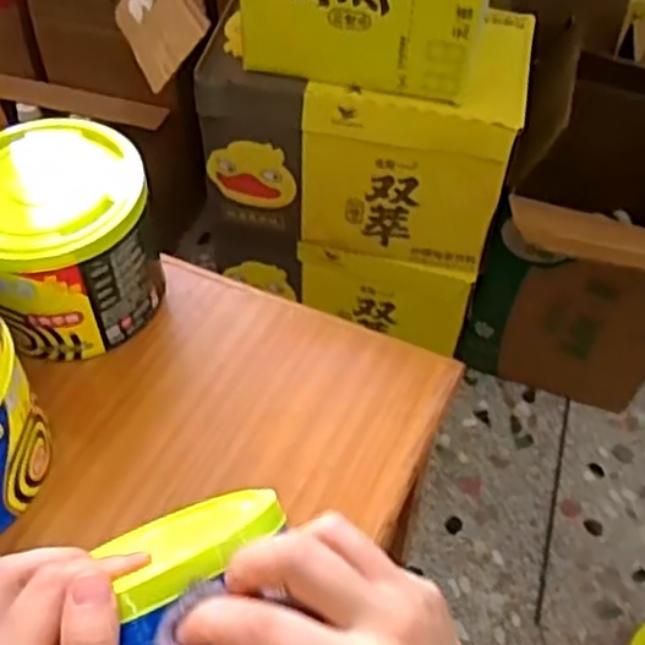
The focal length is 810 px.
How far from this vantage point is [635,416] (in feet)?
3.48

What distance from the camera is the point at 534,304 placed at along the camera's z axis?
950 millimetres

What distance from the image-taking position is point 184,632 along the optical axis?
0.31 metres

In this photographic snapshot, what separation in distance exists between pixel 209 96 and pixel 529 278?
40.8 centimetres

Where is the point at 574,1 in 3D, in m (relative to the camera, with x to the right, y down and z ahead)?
(0.319, -0.407, 1.010)

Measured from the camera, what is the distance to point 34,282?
0.52m

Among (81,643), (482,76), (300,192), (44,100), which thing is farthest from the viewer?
(44,100)

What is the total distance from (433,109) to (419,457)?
1.136 ft

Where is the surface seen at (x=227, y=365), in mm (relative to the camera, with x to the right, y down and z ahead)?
(-70, 31, 593)

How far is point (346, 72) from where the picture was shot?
74.0cm

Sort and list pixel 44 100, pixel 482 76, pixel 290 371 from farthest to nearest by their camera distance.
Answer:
pixel 44 100, pixel 482 76, pixel 290 371

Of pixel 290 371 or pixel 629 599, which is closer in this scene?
pixel 290 371

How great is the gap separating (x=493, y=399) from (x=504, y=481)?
4.44 inches

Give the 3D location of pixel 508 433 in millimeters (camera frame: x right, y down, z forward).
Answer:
(235, 140, 1038)

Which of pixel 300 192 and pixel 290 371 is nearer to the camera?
pixel 290 371

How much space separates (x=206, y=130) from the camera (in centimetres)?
82.1

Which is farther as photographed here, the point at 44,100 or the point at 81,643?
the point at 44,100

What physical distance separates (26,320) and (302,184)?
37.0 cm

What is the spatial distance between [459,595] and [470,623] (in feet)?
0.10

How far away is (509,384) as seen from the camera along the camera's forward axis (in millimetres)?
1079

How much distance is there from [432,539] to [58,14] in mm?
783

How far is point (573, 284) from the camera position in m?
0.89

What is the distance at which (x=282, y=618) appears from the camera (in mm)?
294
